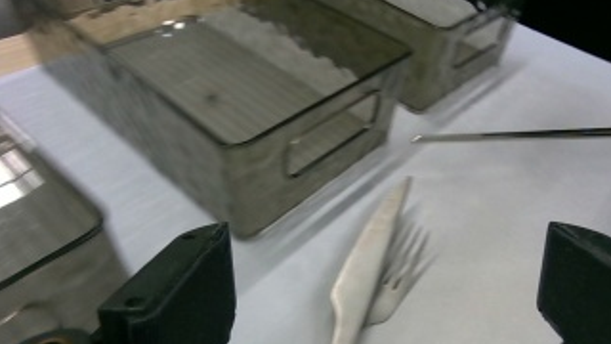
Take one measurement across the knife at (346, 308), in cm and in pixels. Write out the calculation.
True size: about 1.9 cm
Opposite edges: (331, 303), (366, 314)
Apparent size = sqrt((366 - 331)^2 + (314 - 303)^2) = 37 px
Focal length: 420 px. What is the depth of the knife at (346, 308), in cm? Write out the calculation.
Depth = focal length * true size / apparent size = 420 * 1.9 / 37 = 21.6 cm
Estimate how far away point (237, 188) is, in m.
0.214
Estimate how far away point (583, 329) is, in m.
0.084
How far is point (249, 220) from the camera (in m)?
0.238
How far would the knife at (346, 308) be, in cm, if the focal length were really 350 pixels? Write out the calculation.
Depth = focal length * true size / apparent size = 350 * 1.9 / 37 = 18.0 cm
